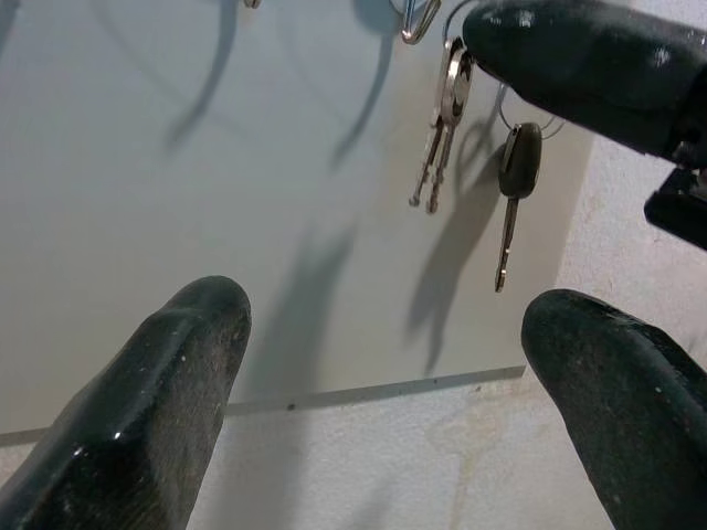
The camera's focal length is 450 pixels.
Input: How far back from the lens is the point at (487, 123)? Round it. Write numbers in words.
Output: Eight inches.
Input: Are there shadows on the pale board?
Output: Yes, several dark shadows fall across the board.
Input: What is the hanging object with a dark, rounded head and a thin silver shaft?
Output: It is a key.
Input: Check the photo: how much farther is the point at (556, 221) than the single dark-headed key located at (515, 181)? Round it. Write numbers in words.
Output: Two inches.
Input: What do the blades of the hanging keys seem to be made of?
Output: They seem to be made of metal.
Input: Ranking the point at (643, 75) and the point at (297, 220) by distance from the camera, which comes out farther?
Output: The point at (297, 220).
